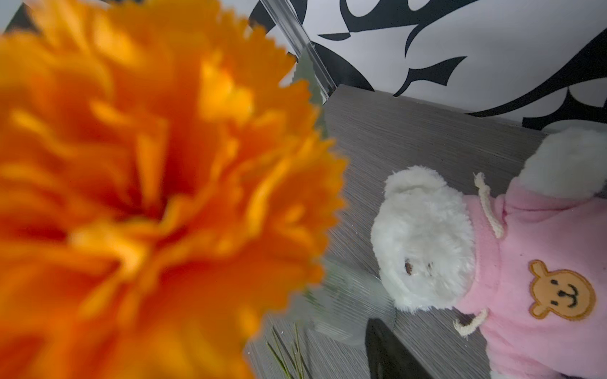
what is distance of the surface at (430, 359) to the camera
25.9 cm
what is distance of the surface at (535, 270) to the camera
18.1 cm
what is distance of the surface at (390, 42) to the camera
38.3 cm
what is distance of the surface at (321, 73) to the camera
58.8 cm
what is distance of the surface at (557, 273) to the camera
17.4 cm
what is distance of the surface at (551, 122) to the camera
29.9 cm
